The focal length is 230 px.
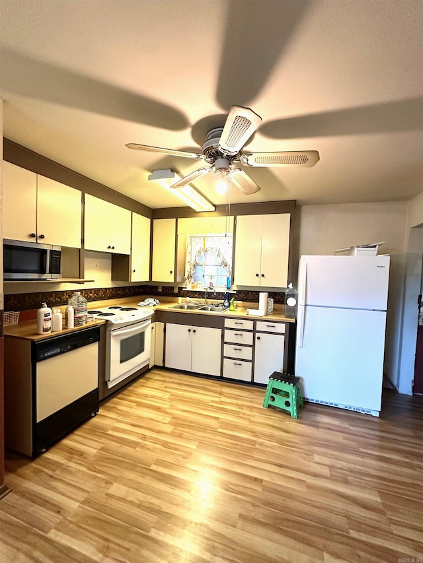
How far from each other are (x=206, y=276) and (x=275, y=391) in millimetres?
1880

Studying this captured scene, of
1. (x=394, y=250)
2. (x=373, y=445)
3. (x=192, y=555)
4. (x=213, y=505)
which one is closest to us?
(x=192, y=555)

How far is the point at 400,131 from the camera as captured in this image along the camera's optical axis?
1.49 meters

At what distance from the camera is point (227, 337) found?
2.95m

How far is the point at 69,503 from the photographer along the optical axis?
1386 millimetres

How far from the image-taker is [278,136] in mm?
1611

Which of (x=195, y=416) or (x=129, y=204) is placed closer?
(x=195, y=416)

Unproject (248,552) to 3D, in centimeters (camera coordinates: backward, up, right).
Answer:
(-117, -137, 19)

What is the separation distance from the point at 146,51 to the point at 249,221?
2.36 metres

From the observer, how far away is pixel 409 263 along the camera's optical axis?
2873 mm

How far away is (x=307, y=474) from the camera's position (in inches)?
64.5

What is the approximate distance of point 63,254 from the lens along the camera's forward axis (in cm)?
249

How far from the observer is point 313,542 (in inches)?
47.9

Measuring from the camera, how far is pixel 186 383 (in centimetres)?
293

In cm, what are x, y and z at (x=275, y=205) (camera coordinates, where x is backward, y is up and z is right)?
(-310, 102, 86)

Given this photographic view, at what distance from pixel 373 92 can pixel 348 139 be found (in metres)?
0.45

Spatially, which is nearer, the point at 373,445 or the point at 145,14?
the point at 145,14

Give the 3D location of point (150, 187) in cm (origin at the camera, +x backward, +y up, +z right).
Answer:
(-271, 111, -72)

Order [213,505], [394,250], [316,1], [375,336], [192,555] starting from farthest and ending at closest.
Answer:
1. [394,250]
2. [375,336]
3. [213,505]
4. [192,555]
5. [316,1]

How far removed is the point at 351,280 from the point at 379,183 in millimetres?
1040

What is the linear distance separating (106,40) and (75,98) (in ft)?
1.54

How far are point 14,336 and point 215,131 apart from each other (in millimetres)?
2031

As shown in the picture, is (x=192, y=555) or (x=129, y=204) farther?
(x=129, y=204)
